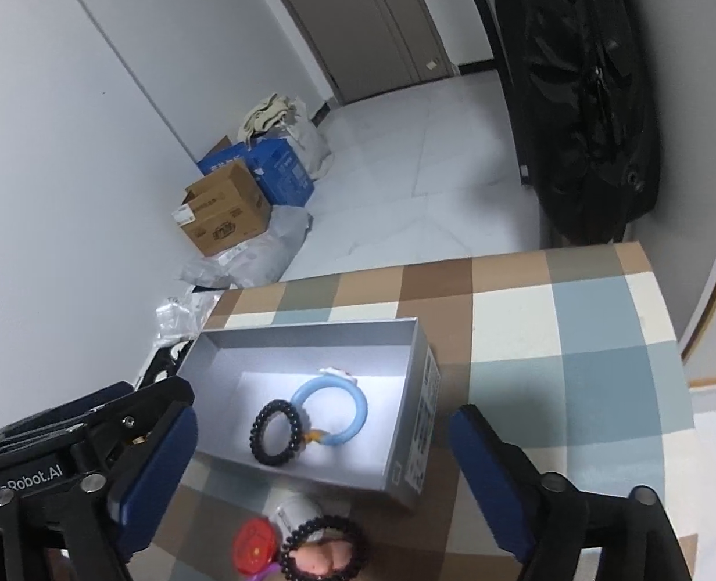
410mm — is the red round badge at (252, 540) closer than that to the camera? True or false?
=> True.
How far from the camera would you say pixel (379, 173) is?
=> ~1390mm.
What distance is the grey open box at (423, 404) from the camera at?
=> ~192mm.
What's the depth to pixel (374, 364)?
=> ~242mm.
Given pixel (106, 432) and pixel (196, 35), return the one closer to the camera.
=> Pixel (106, 432).
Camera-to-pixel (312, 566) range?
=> ~152mm.
